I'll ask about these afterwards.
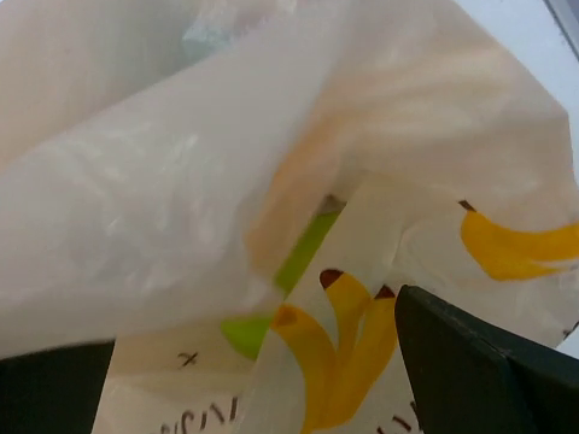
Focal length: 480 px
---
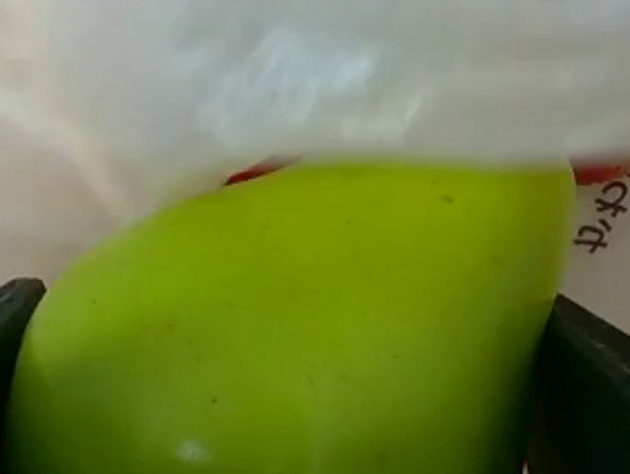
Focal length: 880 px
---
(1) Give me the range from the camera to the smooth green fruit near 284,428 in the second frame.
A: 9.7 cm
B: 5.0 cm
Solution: A
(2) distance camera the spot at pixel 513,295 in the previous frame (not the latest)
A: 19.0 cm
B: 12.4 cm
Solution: A
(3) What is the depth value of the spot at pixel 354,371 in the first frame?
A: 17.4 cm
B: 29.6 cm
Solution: A
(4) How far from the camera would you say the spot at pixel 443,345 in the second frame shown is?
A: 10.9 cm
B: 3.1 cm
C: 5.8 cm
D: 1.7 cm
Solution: A
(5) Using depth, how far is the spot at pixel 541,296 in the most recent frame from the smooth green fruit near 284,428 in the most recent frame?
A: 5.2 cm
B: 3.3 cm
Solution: A
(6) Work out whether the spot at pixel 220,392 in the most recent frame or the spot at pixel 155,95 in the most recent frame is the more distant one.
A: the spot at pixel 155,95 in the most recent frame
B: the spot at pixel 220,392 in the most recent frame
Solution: A
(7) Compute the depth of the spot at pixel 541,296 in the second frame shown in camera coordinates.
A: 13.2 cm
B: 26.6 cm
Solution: A
